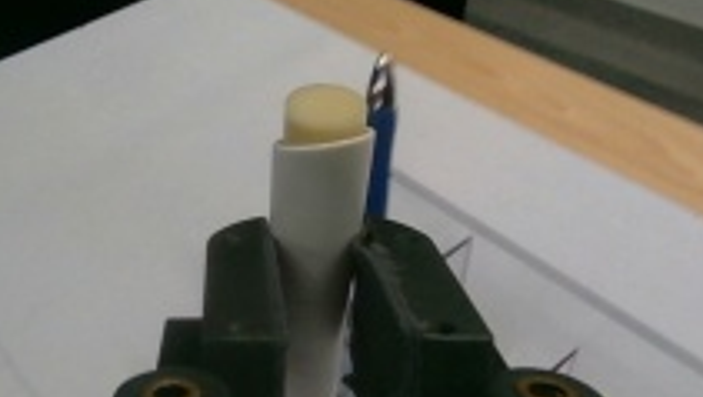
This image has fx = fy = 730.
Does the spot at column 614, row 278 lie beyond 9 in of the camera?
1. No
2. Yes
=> 2
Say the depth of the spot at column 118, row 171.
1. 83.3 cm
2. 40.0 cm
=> 2
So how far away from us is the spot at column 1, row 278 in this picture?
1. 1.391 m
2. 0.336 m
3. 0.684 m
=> 2
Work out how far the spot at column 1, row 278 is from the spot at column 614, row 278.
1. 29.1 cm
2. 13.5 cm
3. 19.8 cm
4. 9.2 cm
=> 1
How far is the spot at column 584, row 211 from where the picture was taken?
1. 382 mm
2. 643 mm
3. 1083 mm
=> 1
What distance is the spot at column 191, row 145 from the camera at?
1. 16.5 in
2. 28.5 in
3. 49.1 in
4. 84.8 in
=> 1
